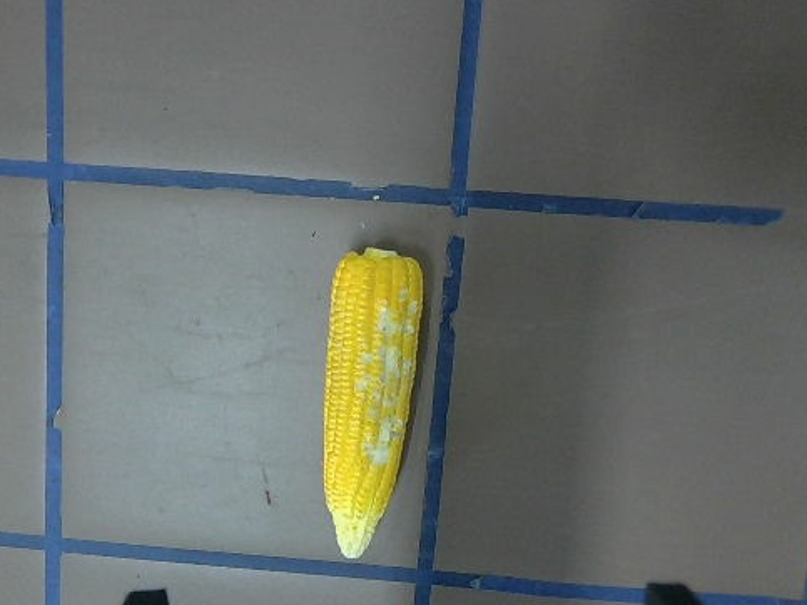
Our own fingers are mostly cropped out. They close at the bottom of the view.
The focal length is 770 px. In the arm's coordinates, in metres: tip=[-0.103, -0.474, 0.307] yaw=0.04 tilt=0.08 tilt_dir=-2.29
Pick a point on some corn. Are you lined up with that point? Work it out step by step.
Corn: pixel (370, 425)
Where the gripper would land: (390, 350)
Error right in the image ≈ -0.012 m
Error up in the image ≈ -0.044 m
Image right, in the arm's axes = (cos(yaw), sin(yaw)) = (cos(0.04), sin(0.04)) = (0.999, 0.040)
Image up, in the arm's axes = (-sin(yaw), cos(yaw)) = (-0.040, 0.999)
Move = error right × image right + error up × image up = -0.012 × (0.999, 0.040) + (-0.044) × (-0.040, 0.999) = (-0.010, -0.044) m
New position = tip + move = (-0.103, -0.474) + (-0.010, -0.044) = (-0.113, -0.518) m
Distance to move = √((-0.010)² + (-0.044)²) = 0.045 m
Lined up (within 0.02 m)? 0.045 ≥ 0.02, so no
